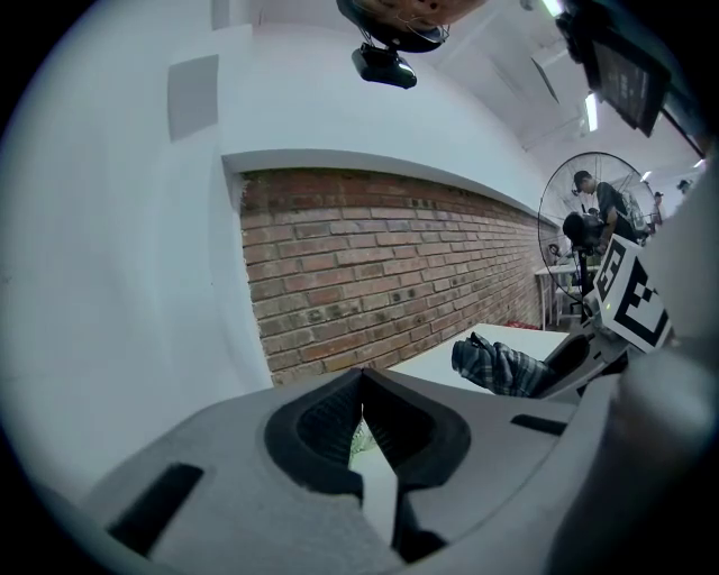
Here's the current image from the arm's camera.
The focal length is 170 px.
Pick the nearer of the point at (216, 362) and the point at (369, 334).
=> The point at (216, 362)
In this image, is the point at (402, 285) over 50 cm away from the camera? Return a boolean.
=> True
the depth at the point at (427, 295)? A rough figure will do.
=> 74 cm
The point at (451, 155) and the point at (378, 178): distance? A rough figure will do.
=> 43 cm
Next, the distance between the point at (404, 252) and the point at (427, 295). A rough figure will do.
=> 22 cm
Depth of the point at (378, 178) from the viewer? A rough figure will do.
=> 68 cm
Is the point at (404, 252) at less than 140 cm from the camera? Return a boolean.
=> True
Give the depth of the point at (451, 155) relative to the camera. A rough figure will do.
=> 68 cm
